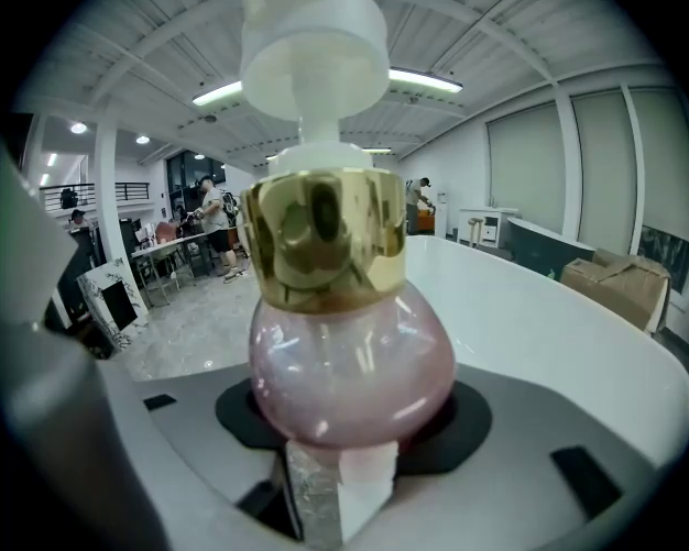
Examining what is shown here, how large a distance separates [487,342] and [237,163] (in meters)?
6.71

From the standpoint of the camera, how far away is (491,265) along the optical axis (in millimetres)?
570

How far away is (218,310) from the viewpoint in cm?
148.7

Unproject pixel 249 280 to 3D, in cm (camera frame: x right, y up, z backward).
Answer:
(-135.8, -8.0, -220.1)

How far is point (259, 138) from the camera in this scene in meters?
3.13

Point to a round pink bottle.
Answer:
(349, 361)

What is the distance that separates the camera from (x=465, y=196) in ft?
9.56

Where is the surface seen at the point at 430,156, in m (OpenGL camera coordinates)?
(2.357, 3.279, -3.669)

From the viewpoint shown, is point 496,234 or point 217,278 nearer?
point 496,234

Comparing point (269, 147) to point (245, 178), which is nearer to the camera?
point (269, 147)

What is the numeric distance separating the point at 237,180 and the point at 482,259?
7.40 m

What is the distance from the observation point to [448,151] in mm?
3012

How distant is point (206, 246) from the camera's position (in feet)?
9.37

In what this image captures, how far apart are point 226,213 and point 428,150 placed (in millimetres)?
5139

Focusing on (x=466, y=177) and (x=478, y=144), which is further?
(x=466, y=177)

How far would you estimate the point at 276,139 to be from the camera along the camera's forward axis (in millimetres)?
3391

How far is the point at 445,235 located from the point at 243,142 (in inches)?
218.69

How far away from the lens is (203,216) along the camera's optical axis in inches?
81.73
